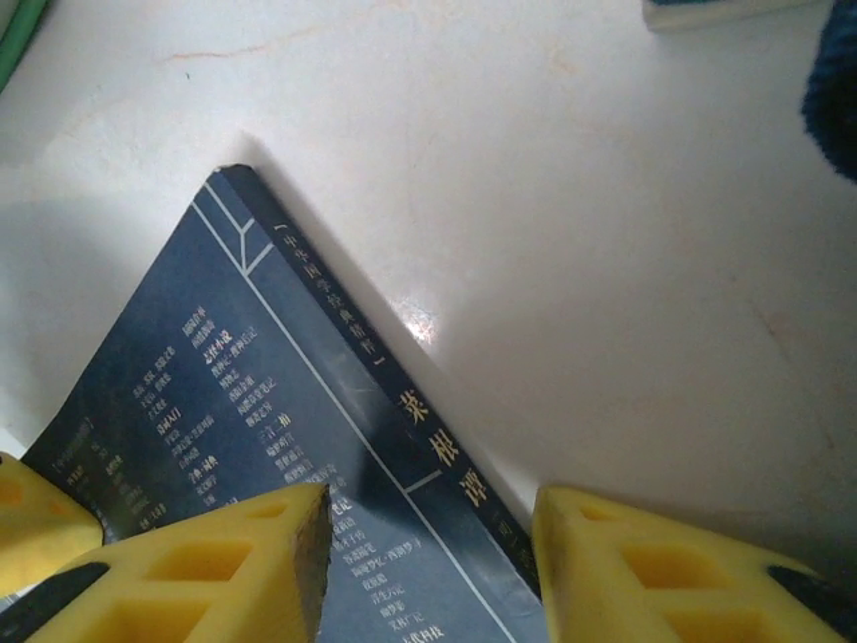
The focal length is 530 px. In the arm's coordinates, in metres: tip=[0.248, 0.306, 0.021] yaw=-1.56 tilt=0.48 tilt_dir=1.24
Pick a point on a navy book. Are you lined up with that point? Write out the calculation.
Navy book: at (268, 442)
Spot straight below the gripper: (433, 510)
Error right in the picture ≈ -0.037 m
Error up in the picture ≈ 0.003 m
Picture right, in the arm's axes = (cos(yaw), sin(yaw)) = (cos(-1.56), sin(-1.56)) = (0.011, -1.000)
Picture up, in the arm's axes = (-sin(yaw), cos(yaw)) = (1.000, 0.011)
Move = error right × picture right + error up × picture up = -0.037 × (0.011, -1.000) + 0.003 × (1.000, 0.011) = (0.003, 0.037) m
Goal = tip + move = (0.248, 0.306) + (0.003, 0.037) = (0.251, 0.343) m
Distance to move = √(0.003² + 0.037²) = 0.037 m
Lined up (within 0.02 m)? 0.037 ≥ 0.02, so no
